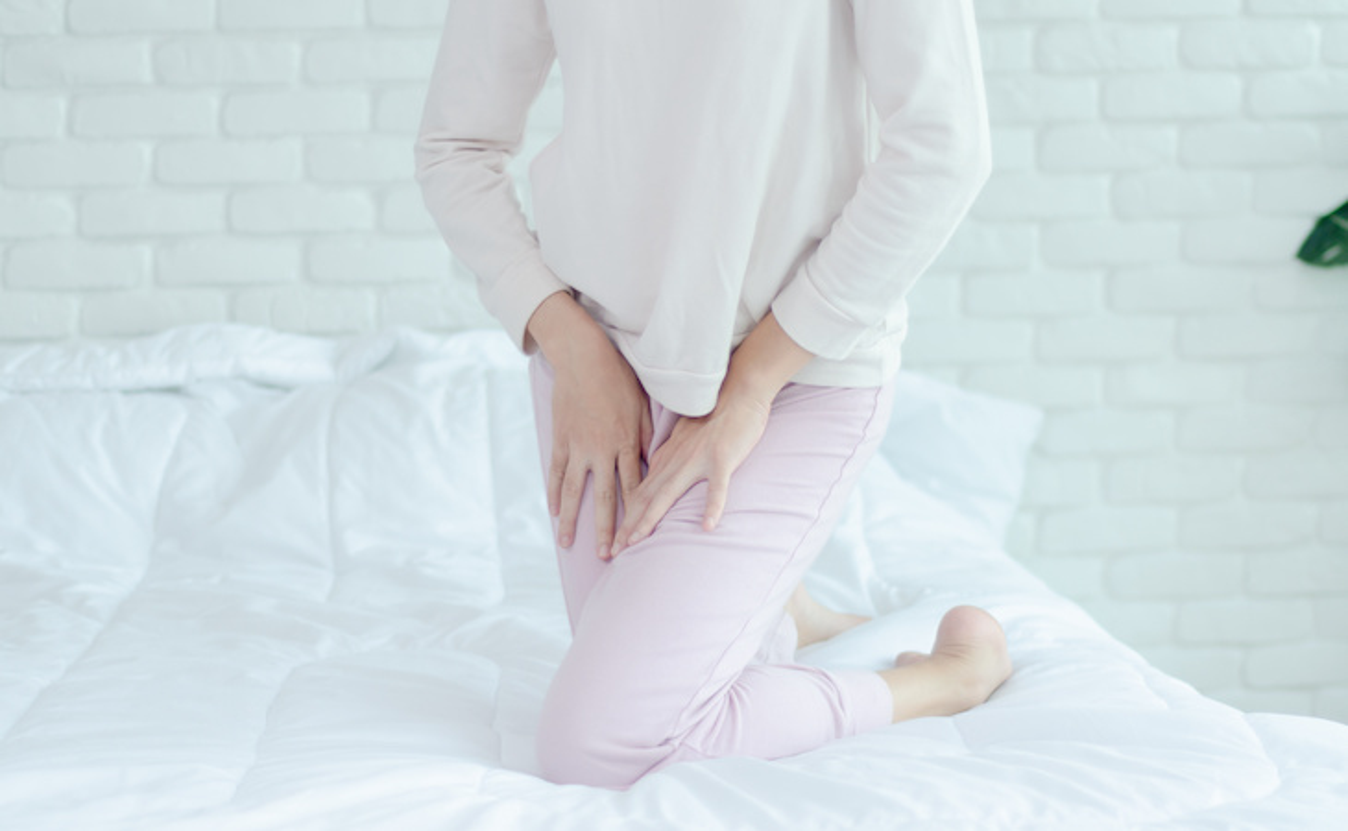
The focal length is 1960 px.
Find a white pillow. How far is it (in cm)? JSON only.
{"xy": [962, 447], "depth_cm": 306.7}
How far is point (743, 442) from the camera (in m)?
1.955
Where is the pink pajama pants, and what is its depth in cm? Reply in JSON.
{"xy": [711, 606], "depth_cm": 191.0}
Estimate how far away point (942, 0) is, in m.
1.846
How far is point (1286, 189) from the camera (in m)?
3.235
